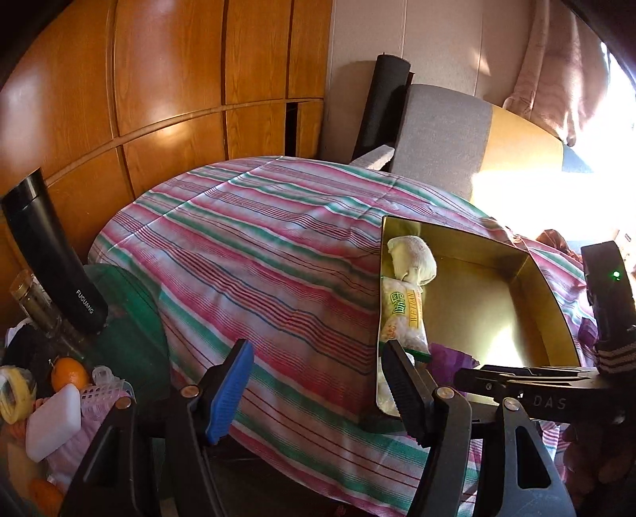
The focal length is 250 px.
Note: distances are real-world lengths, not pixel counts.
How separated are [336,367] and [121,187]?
2.201ft

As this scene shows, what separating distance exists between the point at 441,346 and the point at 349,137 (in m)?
1.327

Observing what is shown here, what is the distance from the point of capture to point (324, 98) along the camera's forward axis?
1.114 metres

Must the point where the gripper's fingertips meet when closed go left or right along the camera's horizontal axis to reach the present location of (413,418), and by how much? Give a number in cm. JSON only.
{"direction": "right", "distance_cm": 3.5}

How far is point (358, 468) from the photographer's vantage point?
0.494ft

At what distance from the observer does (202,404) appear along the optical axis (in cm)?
6.9

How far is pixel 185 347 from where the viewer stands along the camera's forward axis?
0.220m

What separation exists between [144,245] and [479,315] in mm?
518

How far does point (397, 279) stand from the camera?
28.9cm

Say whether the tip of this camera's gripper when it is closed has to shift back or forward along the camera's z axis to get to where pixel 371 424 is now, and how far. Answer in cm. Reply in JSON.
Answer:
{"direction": "forward", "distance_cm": 2.8}

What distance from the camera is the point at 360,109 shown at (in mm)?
1089

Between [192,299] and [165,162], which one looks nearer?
[192,299]

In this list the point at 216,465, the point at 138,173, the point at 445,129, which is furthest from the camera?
the point at 445,129

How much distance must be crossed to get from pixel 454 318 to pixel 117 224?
634 mm

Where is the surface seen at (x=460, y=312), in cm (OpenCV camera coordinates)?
(18.6, 4.4, 27.4)

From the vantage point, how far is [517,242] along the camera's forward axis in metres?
0.395

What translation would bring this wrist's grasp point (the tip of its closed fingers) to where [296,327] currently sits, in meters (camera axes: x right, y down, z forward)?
(-0.020, 0.016, 0.115)

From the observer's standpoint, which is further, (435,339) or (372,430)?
(435,339)

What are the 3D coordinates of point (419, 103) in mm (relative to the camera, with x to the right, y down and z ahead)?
(442, -746, 779)

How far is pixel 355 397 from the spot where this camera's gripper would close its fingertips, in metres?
0.103

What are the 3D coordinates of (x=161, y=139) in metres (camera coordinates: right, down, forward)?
(-0.440, -0.394, 0.506)

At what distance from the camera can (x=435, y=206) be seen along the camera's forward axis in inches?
18.55

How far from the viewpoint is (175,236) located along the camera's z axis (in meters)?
0.358

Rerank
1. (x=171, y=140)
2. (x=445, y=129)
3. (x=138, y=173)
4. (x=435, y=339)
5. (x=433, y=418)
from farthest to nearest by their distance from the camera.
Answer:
1. (x=445, y=129)
2. (x=171, y=140)
3. (x=138, y=173)
4. (x=435, y=339)
5. (x=433, y=418)

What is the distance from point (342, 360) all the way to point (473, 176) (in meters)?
0.986

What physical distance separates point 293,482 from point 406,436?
0.103m

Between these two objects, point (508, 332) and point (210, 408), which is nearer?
point (210, 408)
